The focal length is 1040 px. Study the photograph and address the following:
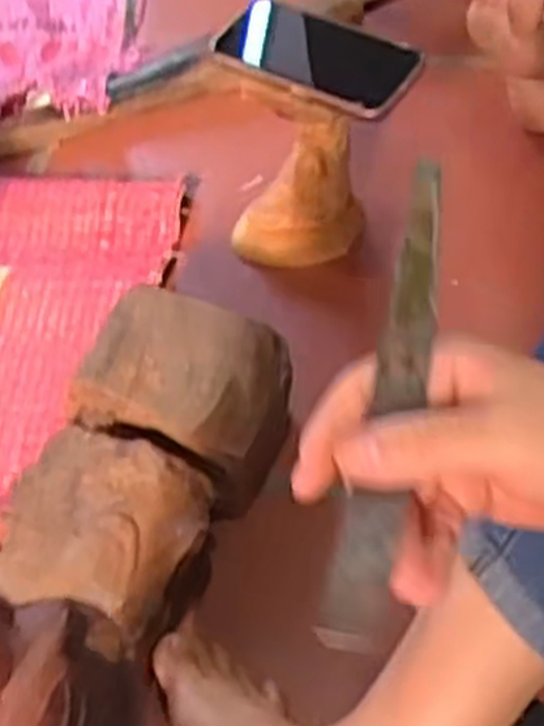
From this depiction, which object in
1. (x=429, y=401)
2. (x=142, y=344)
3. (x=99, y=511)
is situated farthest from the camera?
(x=142, y=344)

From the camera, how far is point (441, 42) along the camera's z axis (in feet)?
3.626

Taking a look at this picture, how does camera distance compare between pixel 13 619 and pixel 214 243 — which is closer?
pixel 13 619

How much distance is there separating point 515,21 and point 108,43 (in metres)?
0.421

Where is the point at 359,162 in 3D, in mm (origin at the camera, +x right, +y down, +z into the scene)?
(73, -168, 886)

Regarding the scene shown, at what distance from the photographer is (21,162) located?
3.193 feet

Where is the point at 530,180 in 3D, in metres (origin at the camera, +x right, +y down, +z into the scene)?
(0.235, -0.165, 0.958)

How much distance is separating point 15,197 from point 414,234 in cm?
62.8

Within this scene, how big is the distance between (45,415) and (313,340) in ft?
0.716

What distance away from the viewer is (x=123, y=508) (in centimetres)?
64.7

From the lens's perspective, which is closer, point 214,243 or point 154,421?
point 154,421

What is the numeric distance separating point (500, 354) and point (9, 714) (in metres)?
0.200

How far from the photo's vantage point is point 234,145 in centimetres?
99.7

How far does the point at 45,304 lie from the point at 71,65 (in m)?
0.299

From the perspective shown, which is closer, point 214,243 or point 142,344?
point 142,344

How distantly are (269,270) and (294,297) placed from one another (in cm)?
3.7

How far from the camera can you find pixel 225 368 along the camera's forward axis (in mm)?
702

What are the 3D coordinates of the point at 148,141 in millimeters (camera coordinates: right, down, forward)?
(-116, -206, 982)

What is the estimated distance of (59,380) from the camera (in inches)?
32.22

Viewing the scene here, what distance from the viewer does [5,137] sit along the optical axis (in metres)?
0.956

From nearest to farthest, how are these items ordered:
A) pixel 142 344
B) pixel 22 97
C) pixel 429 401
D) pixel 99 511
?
pixel 429 401
pixel 99 511
pixel 142 344
pixel 22 97

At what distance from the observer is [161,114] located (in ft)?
3.171

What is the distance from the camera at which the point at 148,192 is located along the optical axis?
90.0cm
